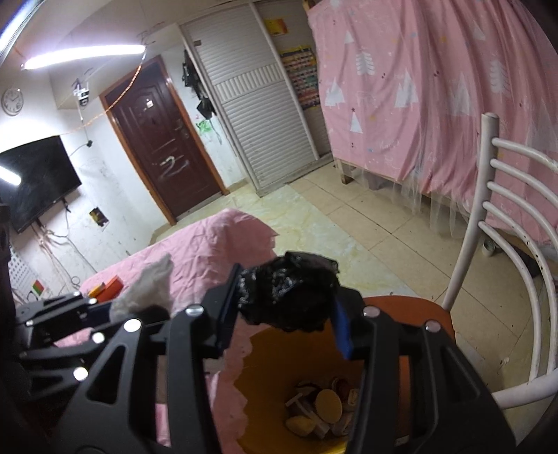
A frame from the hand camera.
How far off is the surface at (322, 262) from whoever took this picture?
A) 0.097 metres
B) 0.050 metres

A)

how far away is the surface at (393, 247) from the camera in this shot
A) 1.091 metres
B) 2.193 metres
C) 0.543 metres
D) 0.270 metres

A)

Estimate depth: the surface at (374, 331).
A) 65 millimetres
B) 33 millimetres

A)

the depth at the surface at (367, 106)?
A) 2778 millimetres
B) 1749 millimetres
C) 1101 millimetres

C)

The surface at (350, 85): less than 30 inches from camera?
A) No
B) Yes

A)

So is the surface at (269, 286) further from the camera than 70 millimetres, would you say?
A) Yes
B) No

A)

